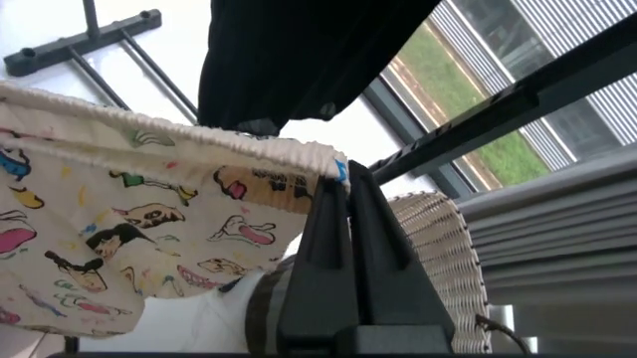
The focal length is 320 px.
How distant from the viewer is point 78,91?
82.5 cm

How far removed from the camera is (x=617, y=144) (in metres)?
0.958
